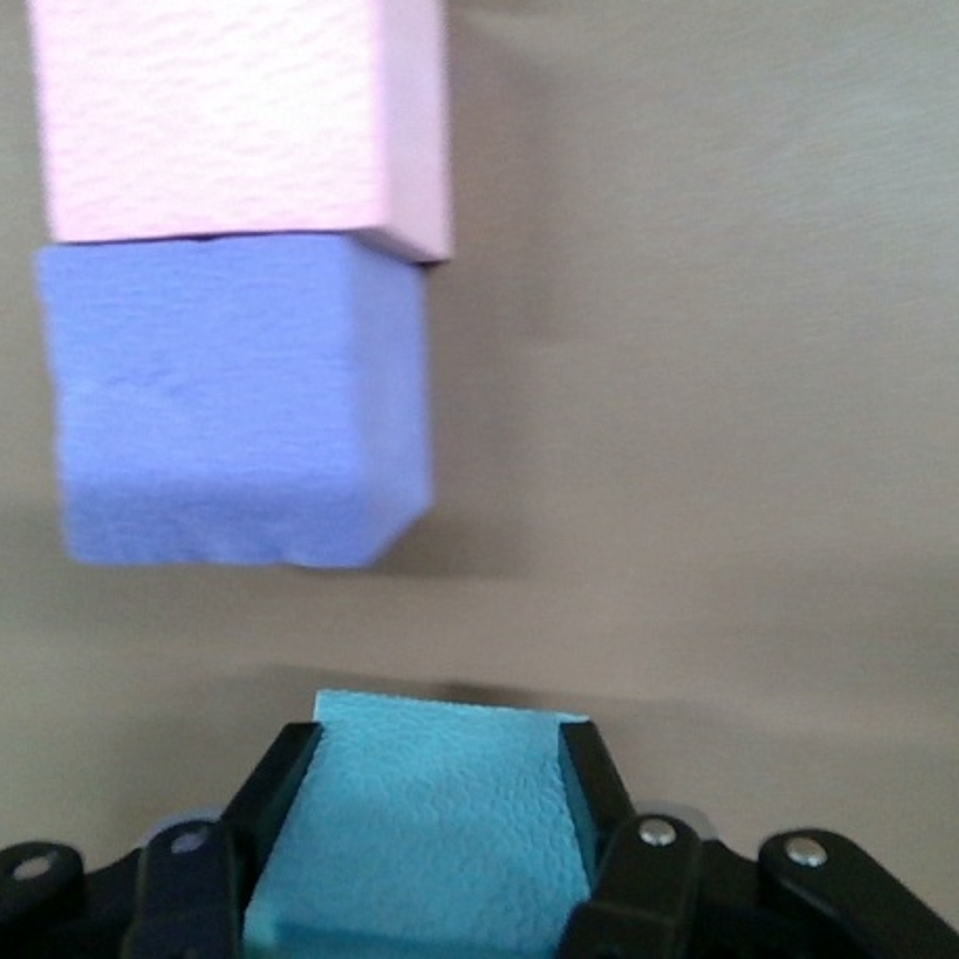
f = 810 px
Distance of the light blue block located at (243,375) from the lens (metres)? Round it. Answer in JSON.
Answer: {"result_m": 0.14}
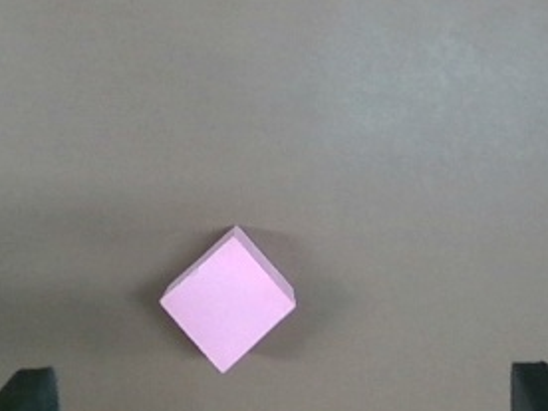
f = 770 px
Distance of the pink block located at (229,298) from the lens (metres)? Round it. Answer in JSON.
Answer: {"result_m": 0.47}
